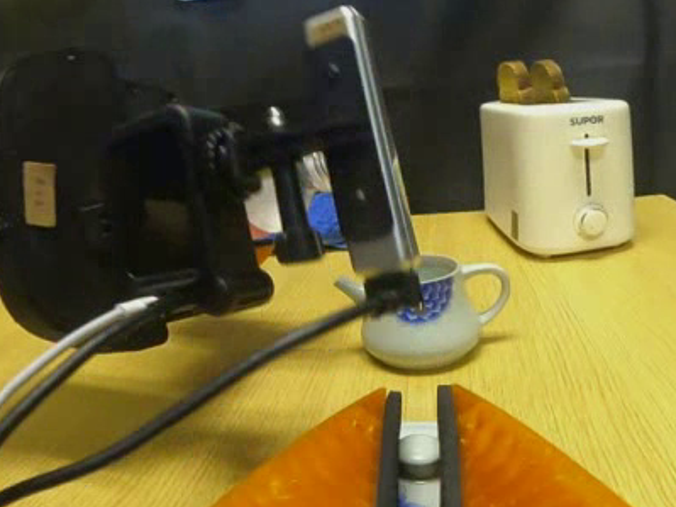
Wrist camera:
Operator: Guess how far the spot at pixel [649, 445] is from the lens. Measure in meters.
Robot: around 0.214 m
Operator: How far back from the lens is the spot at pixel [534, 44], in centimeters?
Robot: around 65.0 cm
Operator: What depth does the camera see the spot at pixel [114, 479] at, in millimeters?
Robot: around 235 mm
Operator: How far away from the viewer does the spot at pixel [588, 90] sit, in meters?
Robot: around 0.666 m
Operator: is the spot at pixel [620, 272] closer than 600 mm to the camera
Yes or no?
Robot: yes
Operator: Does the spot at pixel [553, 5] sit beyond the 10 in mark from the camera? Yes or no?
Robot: yes
